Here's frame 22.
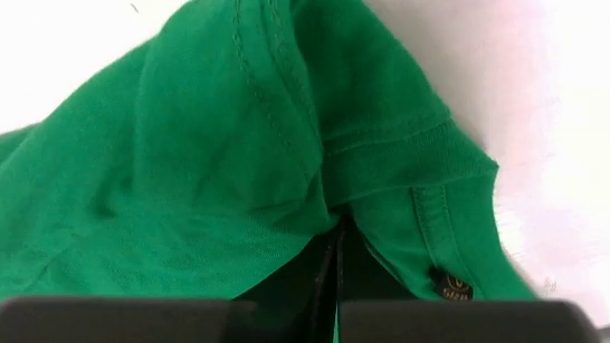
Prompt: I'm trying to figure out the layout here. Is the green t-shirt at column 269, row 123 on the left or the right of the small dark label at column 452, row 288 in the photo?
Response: left

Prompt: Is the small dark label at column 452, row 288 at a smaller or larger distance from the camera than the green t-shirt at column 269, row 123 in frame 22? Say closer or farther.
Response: farther

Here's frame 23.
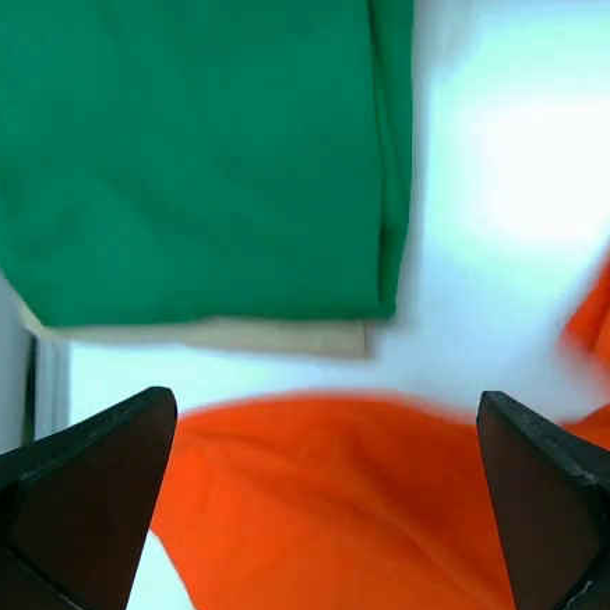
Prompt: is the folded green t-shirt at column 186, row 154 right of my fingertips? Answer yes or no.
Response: no

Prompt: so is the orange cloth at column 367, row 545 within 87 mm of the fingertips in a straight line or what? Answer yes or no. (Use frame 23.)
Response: no

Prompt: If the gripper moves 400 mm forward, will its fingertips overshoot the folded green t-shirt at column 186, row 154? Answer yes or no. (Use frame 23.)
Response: yes

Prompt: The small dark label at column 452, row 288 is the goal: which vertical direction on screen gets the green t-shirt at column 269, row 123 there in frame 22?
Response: down

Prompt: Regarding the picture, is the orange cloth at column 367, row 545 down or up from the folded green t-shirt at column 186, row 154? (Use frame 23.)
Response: down

